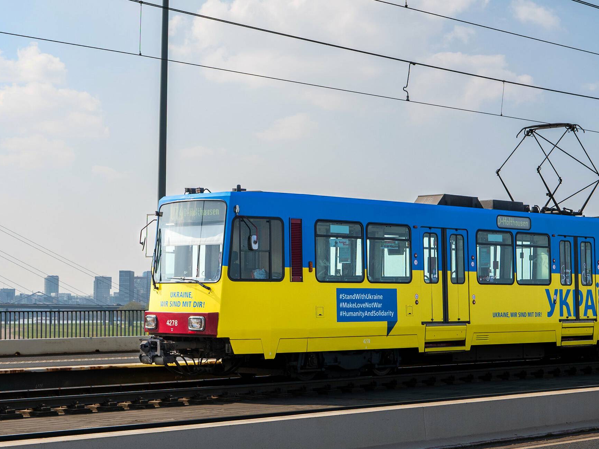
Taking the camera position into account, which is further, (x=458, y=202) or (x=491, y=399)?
(x=458, y=202)

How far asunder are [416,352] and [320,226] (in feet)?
10.8

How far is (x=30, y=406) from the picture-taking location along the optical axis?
33.9 feet

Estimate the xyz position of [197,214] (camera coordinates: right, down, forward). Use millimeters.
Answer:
(-1554, -158, 12635)

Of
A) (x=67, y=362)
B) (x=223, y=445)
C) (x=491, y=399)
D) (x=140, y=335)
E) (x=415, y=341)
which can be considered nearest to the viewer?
(x=223, y=445)

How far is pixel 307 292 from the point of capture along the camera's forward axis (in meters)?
12.6

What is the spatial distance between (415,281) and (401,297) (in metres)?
0.44

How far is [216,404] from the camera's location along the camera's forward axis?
1106 cm

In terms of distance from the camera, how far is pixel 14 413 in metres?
9.87

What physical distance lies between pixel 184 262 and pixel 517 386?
5771 millimetres

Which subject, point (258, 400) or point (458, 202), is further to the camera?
point (458, 202)

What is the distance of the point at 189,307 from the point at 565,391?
18.0 ft

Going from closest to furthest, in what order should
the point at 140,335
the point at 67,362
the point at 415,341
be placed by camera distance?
the point at 415,341 → the point at 67,362 → the point at 140,335

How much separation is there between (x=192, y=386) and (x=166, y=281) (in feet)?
5.56

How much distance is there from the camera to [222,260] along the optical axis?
1203cm

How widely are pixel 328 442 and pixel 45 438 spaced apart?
2.61m

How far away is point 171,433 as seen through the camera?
23.6ft

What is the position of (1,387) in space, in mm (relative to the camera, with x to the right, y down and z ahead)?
(-4465, 2445, 12522)

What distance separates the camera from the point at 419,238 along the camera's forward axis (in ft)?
46.4

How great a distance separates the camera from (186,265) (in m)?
12.6

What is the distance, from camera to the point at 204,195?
1263cm

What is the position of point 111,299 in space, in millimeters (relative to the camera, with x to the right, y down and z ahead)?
(-12512, 5008, 55512)
